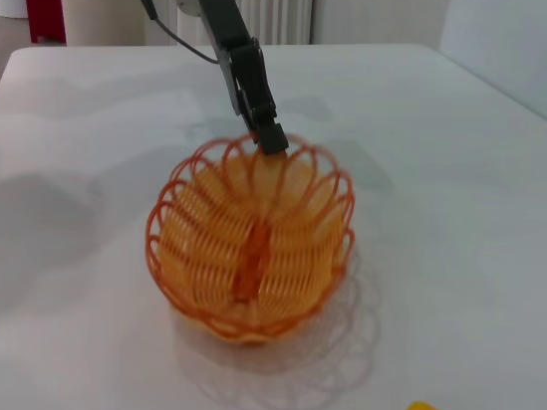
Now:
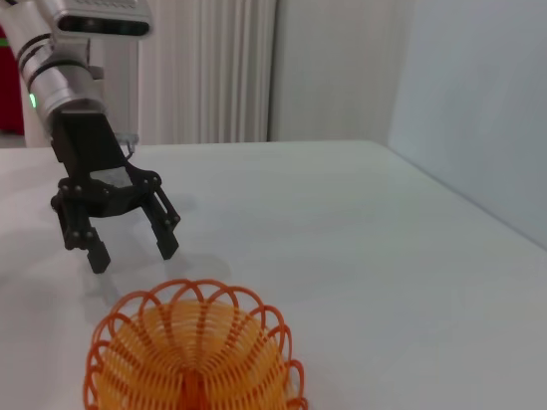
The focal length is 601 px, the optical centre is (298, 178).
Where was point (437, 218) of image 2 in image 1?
[491, 124]
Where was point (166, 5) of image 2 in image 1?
out of view
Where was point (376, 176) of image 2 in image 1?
[425, 81]
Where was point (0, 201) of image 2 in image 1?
[41, 99]
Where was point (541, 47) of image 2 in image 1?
out of view
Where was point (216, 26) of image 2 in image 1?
out of view
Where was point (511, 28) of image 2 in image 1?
out of view
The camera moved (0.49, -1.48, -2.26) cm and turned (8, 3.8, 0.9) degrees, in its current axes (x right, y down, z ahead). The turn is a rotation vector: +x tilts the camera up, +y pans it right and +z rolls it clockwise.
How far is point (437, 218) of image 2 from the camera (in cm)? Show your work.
In image 1: (491, 124)
Lens distortion: small
With the camera's turn undone = (491, 124) rotated by (-8, -3.8, -0.9) degrees = (447, 206)
Shift in y = 206 - 218 = -12 px
Pixels from centre = 206 - 178 = 28 px
Depth = (focal length * move down - pixels from centre * move ahead) / shift = (601 * (-1.48) - 28 * (-2.26)) / (-12) = (-889.48 - (-63.28)) / (-12) = -826.2 / (-12) = 68.9 cm
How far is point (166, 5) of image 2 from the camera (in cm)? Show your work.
In image 1: out of view, so can't triangulate
Depth by eye ~ 165.9 cm
